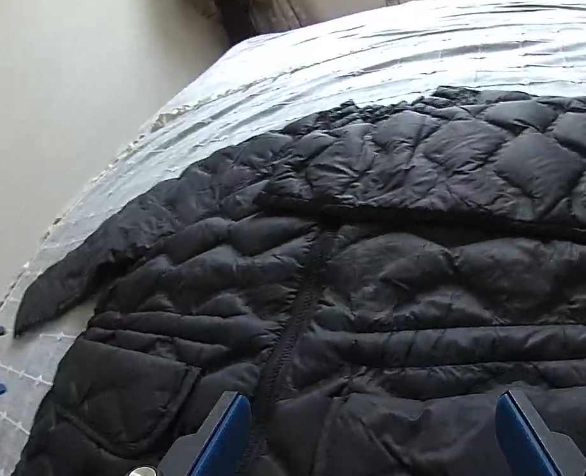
Measured from the camera, the chest seen at [500, 274] is 22cm away.
Measured from the camera, the black quilted puffer jacket seen at [437, 291] is 24cm away.
Measured from the camera, point [326, 390] is 22cm away.
Measured from the camera, point [571, 71] is 45cm away.
Measured from the camera, point [542, 199] is 23cm away.
Measured from the camera, point [225, 144] is 70cm away.
The black quilted puffer jacket seen at [437, 291] lies at a distance from the chest seen at [500, 274] of about 4cm.
In camera coordinates, point [203, 356] has a depth of 29cm.
